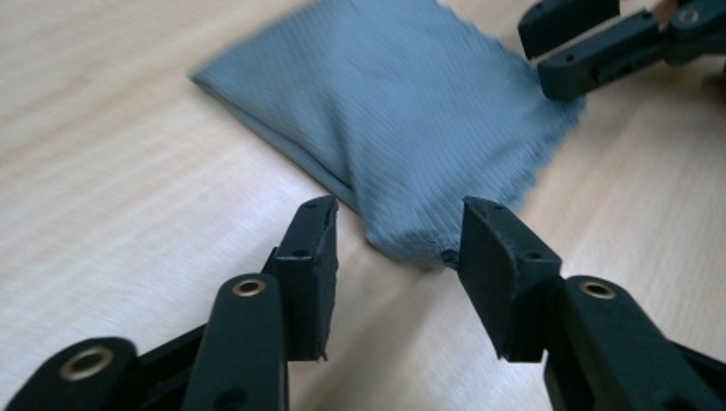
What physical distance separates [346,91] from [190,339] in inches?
4.23

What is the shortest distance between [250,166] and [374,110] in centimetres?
5.2

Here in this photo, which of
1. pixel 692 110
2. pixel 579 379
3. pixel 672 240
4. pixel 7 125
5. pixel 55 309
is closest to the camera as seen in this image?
pixel 579 379

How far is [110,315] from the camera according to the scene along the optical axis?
0.103m

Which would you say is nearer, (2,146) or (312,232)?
(312,232)

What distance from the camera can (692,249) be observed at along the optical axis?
14.8cm

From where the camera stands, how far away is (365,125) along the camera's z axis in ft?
0.458

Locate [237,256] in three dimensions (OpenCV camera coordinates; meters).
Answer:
(-0.040, 0.016, 0.117)

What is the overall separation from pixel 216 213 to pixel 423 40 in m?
0.121

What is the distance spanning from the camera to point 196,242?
117 mm

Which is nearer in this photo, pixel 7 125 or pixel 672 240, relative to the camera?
pixel 7 125

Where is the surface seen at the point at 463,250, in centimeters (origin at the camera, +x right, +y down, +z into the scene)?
(2.5, 1.1, 9.5)

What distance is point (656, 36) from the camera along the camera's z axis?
135 millimetres

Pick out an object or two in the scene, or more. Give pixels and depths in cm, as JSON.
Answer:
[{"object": "cloth", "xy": [386, 112], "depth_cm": 14.7}]

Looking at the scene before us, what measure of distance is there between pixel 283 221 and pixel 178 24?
10.4cm

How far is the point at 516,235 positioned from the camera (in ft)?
0.252

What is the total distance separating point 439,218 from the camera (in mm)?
117

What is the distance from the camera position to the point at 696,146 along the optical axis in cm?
17.7
